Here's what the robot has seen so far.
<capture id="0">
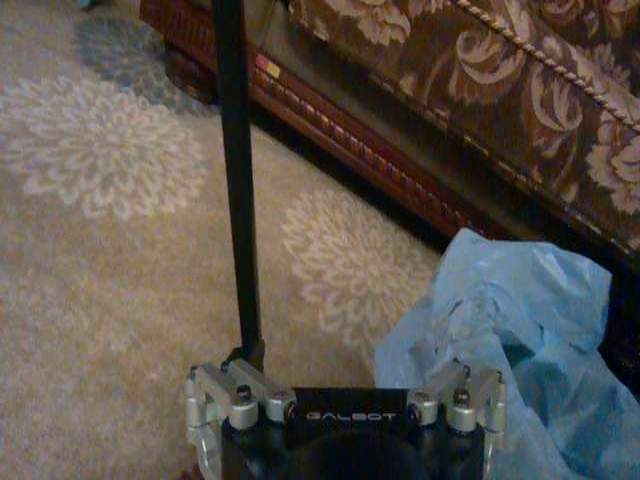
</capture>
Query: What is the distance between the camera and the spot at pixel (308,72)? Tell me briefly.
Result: It's about 29.6 inches away.
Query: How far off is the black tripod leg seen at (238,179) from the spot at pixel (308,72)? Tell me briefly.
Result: Around 22.4 inches.
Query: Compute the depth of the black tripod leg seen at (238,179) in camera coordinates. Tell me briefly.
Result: Looks like 9.8 inches.
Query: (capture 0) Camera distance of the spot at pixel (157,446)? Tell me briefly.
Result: It's 13.7 inches away.
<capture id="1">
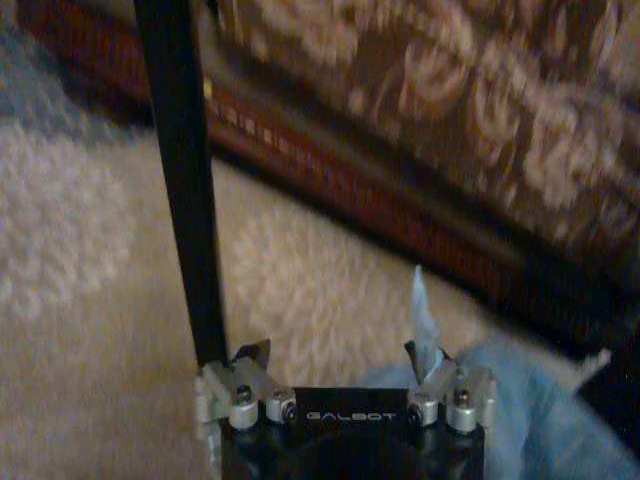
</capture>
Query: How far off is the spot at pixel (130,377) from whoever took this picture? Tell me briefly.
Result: The spot at pixel (130,377) sits about 16.0 inches away.
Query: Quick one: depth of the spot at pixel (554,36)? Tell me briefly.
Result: Its depth is about 50.5 inches.
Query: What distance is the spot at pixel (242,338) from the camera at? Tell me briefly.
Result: 20.8 inches.
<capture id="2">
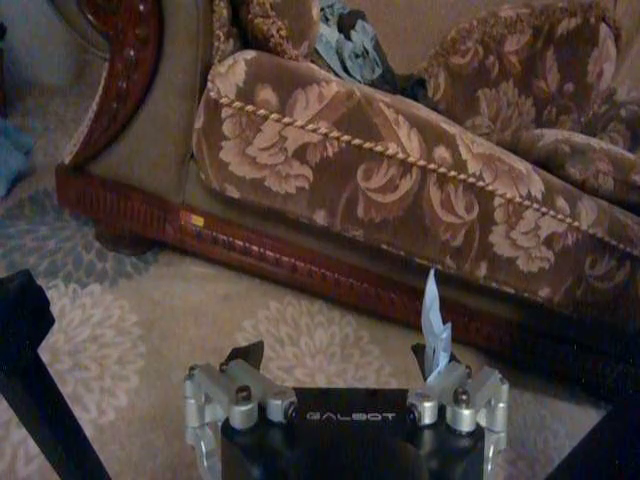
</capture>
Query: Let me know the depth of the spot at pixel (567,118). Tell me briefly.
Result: Approximately 52.2 inches.
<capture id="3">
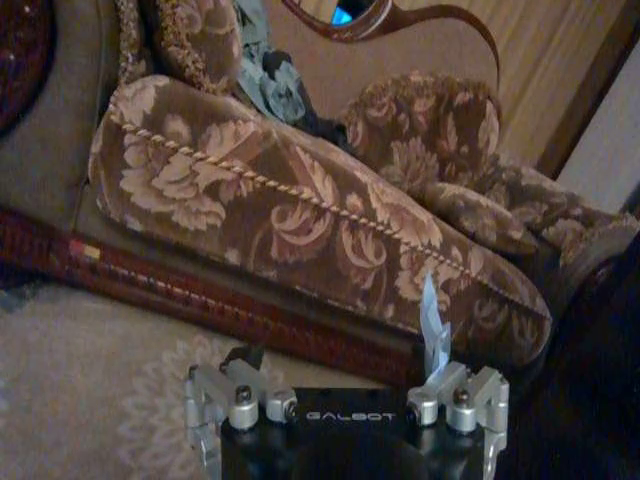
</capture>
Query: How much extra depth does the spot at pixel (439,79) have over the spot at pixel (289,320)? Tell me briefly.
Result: 23.3 inches farther.
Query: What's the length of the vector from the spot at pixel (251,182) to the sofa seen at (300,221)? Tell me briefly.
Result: I'd say 4.7 inches.
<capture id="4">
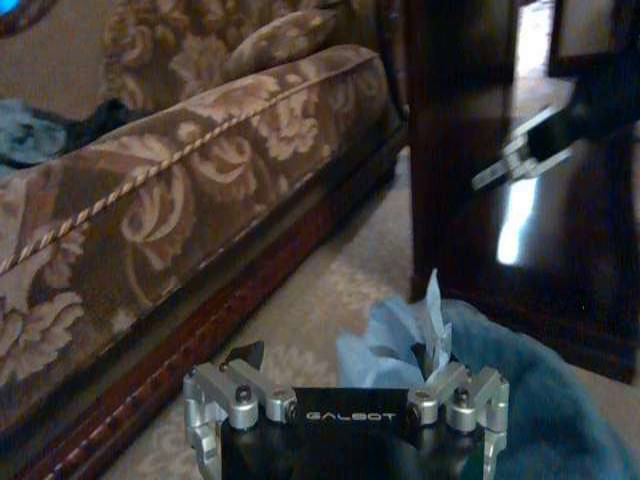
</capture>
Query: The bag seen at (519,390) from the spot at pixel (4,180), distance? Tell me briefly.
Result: About 29.3 inches apart.
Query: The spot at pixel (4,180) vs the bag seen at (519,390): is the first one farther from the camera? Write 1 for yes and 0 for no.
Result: 1
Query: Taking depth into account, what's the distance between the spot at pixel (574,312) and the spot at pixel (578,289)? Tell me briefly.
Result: Best guess: 1.5 inches.
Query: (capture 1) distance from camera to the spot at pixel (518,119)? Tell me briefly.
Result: That's 26.7 inches.
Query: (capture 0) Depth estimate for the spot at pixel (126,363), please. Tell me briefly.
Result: Somewhere near 15.0 inches.
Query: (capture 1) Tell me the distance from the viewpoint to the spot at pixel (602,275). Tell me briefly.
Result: Close to 35.2 inches.
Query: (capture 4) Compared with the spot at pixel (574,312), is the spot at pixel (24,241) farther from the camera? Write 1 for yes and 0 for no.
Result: 0
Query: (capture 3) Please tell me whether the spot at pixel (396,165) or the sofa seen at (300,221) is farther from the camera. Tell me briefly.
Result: The spot at pixel (396,165) is the more distant one.
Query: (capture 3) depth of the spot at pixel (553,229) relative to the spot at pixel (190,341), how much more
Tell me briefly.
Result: That's about 11.1 inches.
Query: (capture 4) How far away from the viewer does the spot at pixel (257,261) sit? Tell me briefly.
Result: Approximately 34.2 inches.
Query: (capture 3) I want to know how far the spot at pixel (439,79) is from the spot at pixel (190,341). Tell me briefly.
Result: It's about 51.5 inches.
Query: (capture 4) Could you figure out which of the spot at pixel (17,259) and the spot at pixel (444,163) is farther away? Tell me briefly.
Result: The spot at pixel (444,163).
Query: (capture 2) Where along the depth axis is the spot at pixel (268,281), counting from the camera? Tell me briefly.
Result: Estimated at 38.3 inches.
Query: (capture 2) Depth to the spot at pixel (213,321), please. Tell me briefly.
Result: Maybe 31.7 inches.
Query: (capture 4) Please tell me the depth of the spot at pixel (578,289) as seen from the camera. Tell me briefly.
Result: I'd say 24.7 inches.
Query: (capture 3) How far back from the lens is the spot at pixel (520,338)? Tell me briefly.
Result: Roughly 39.3 inches from the viewpoint.
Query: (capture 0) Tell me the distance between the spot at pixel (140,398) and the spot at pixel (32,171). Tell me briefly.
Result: I'd say 12.7 inches.
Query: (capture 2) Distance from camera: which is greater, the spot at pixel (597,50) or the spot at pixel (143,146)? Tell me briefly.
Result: The spot at pixel (597,50) is farther.
